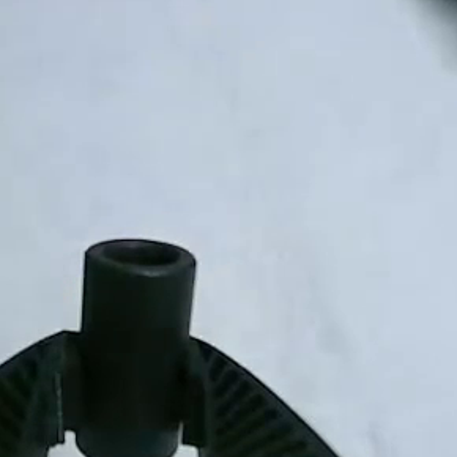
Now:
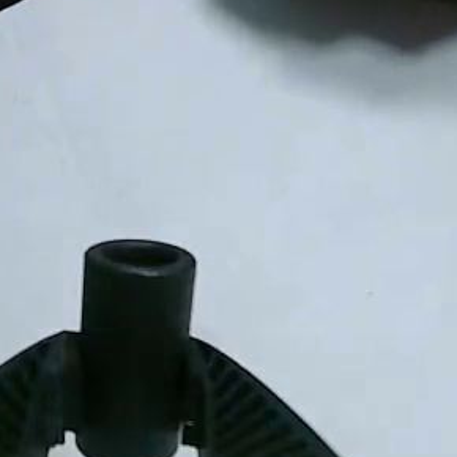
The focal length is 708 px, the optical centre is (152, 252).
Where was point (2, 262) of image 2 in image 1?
[124, 188]
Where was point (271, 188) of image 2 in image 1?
[416, 180]
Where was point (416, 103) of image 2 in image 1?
out of view
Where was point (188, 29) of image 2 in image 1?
out of view
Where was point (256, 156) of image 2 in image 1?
[405, 140]
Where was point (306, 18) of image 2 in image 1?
out of view
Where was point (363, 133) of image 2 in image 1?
out of view
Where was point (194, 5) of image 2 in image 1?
out of view
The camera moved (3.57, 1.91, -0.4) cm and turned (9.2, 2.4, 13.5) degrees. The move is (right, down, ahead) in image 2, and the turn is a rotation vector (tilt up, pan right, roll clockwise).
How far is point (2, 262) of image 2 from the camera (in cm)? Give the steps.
Match in image 1: (124, 188)
Lens distortion: small
Corrected for the turn = (124, 188) rotated by (-9.2, -2.4, -13.5) degrees = (94, 313)
Disparity in x = 94 - 2 = 92 px
Pixels from centre = 94 - 152 = -58 px
Depth = (focal length · move right - pixels from centre · move ahead) / disparity = (708 · 3.57 - (-58) · (-0.4)) / 92 = (2527.56 - 23.2) / 92 = 2504.36 / 92 = 27.2 cm
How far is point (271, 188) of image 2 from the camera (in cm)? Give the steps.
Match in image 1: (416, 180)
Lens distortion: small
Corrected for the turn = (416, 180) rotated by (-9.2, -2.4, -13.5) degrees = (370, 238)
Disparity in x = 370 - 271 = 99 px
Pixels from centre = 370 - 152 = 218 px
Depth = (focal length · move right - pixels from centre · move ahead) / disparity = (708 · 3.57 - 218 · (-0.4)) / 99 = (2527.56 - (-87.2)) / 99 = 2614.76 / 99 = 26.4 cm
